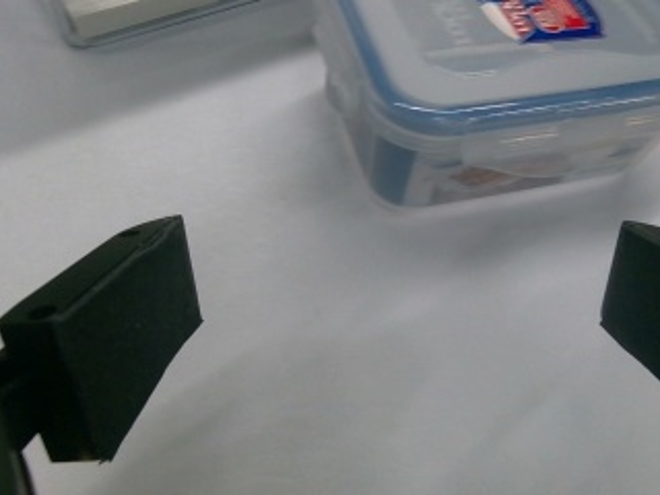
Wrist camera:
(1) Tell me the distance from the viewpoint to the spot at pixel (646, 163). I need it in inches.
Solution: 6.8 in
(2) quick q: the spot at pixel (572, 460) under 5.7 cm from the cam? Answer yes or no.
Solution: No
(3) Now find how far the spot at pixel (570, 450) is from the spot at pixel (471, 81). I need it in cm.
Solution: 10.5 cm
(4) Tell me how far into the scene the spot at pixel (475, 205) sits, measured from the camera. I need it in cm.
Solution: 15.9 cm
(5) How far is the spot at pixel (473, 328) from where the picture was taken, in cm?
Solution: 13.4 cm
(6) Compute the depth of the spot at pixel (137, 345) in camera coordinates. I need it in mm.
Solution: 78 mm
